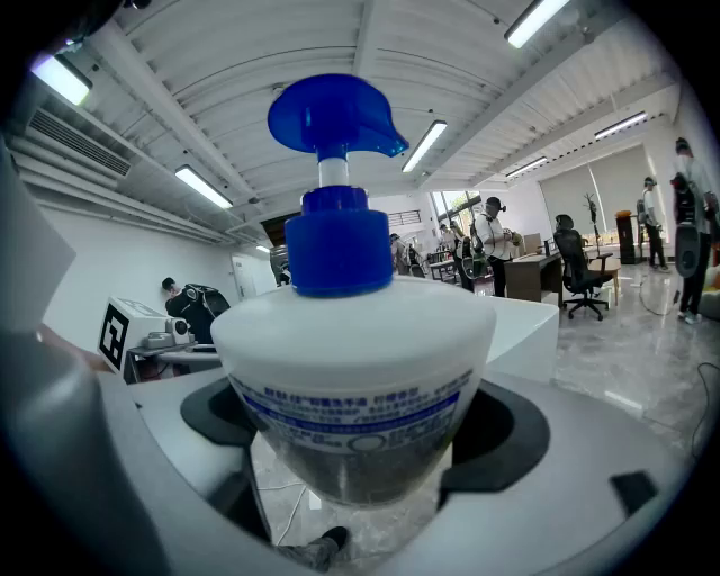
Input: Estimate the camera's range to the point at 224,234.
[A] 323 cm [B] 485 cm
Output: A
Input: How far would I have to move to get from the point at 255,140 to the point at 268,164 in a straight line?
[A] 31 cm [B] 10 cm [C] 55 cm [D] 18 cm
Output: C
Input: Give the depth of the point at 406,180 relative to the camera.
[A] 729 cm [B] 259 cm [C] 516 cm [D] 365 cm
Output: D
